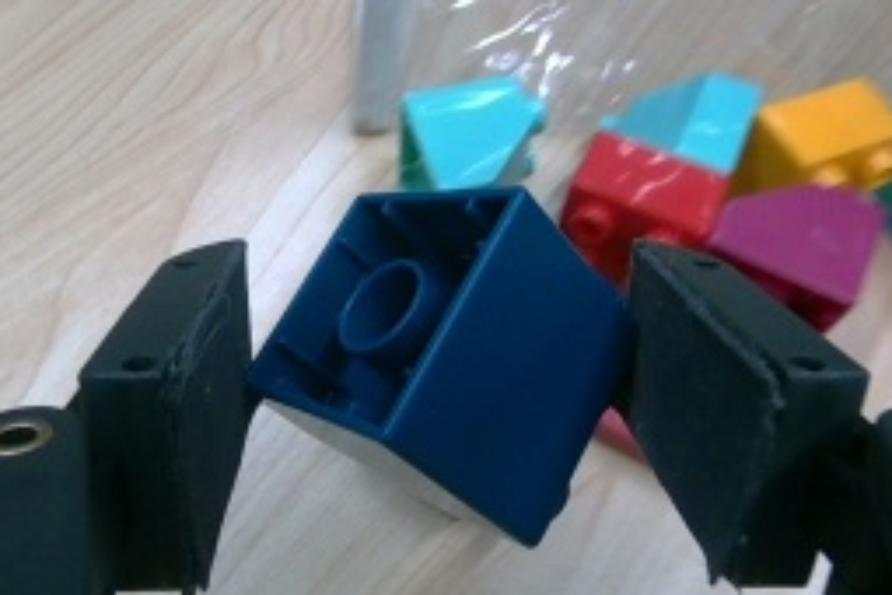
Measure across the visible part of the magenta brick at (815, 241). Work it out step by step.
Real span ~ 2.8 cm
Edge pixels: (752, 196), (866, 278)
Span in the image = sqrt((866 - 752)**2 + (278 - 196)**2) = 140 px
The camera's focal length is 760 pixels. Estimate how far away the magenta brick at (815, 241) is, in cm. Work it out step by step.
Distance from the camera = focal length * real span / span in the image = 760 * 2.8 / 140 = 15.2 cm
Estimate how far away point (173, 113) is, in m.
0.22
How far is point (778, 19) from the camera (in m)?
0.24
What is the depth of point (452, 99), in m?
0.18
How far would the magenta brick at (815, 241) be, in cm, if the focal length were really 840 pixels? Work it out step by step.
Distance from the camera = focal length * real span / span in the image = 840 * 2.8 / 140 = 16.8 cm
